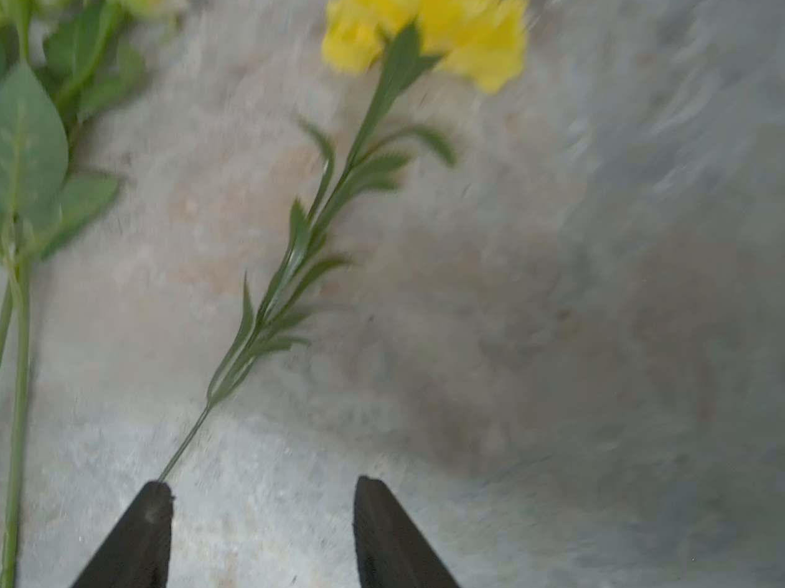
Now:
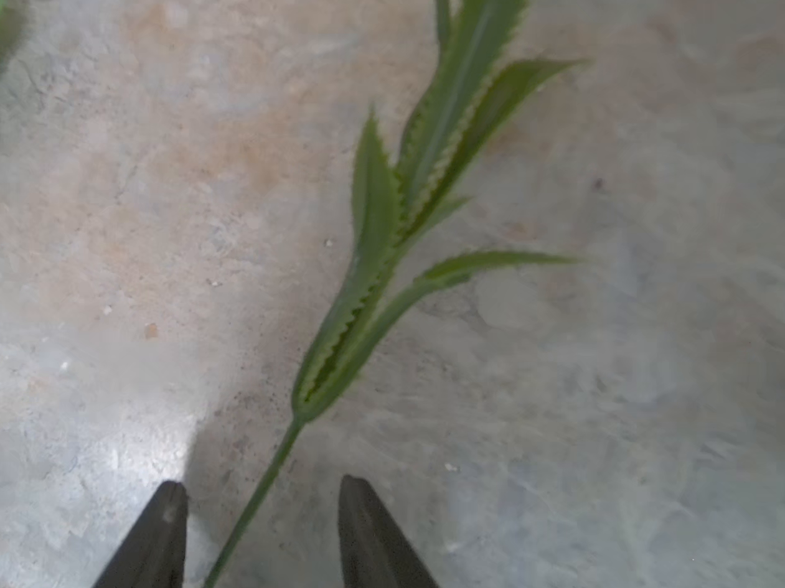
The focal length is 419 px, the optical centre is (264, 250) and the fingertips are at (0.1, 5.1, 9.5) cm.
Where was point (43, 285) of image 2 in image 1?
[102, 323]
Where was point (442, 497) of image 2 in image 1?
[281, 468]
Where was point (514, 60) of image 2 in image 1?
[333, 254]
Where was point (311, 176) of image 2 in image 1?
[240, 291]
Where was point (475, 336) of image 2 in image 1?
[307, 384]
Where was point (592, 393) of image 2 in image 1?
[360, 423]
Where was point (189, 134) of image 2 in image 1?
[187, 260]
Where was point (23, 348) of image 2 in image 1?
[85, 353]
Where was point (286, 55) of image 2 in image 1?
[238, 233]
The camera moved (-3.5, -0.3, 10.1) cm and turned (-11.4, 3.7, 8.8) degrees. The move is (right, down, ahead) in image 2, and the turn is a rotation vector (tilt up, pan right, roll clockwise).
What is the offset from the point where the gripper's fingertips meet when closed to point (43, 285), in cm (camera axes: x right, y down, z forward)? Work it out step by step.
Same point in image 1: (102, 323)
Lens distortion: small, but non-square pixels can throw off triangulation
Depth by eye ≈ 10.6 cm
Right of the camera = (x - centre x) * depth / focal length = (43 - 264) * 10.6 / 419 = -5.6 cm
Down from the camera = (y - centre y) * depth / focal length = (285 - 250) * 10.6 / 419 = 0.9 cm
From the fingertips = (right, down, depth) - fingertips = (-5.6, 0.9, 10.6) - (0.1, 5.1, 9.5) = (-5.7, -4.2, 1.1) cm
Would closing now pinch that exact spot? no
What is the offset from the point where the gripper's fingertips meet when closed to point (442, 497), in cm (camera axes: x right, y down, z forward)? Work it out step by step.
Same point in image 1: (281, 468)
Lens distortion: small
Corrected for the turn = (281, 468) rotated by (11.4, -3.7, -8.8) degrees = (278, 368)
Shift in x = 278 - 442 = -164 px
Pixels from centre = 278 - 264 = 14 px
Depth = (focal length * move right - pixels from centre * move ahead) / shift = (419 * (-3.5) - 14 * 10.1) / (-164) = (-1466.5 - 141.4) / (-164) = -1607.9 / (-164) = 9.8 cm
Right of the camera ≈ 4.2 cm
Down from the camera ≈ 5.4 cm
From the fingertips = (right, down, depth) - fingertips = (4.2, 5.4, 9.8) - (0.1, 5.1, 9.5) = (4.1, 0.3, 0.3) cm
Would closing now pinch that exact spot? maybe
